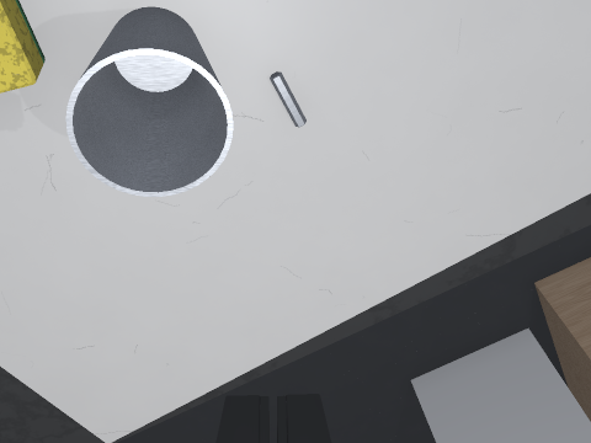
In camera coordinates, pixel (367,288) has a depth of 552 mm.
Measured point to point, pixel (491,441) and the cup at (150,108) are 1491 mm apart.
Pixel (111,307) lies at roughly 516 mm from the camera.
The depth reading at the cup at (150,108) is 398 mm.
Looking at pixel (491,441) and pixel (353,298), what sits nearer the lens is pixel (353,298).
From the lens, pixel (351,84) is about 439 mm away.
